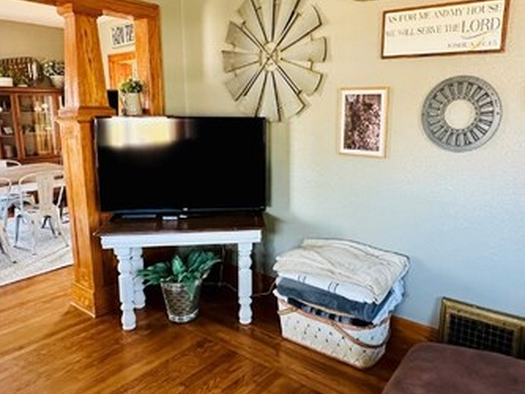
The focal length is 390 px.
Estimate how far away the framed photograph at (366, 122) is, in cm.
224.8
